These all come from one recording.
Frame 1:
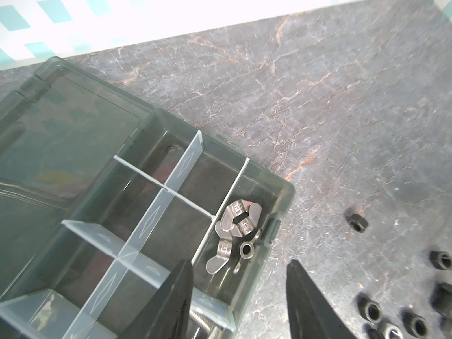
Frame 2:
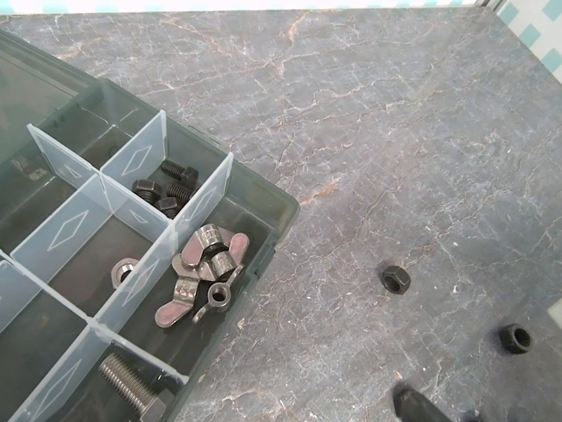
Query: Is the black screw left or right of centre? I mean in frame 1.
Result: Right
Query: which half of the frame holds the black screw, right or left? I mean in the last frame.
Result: Left
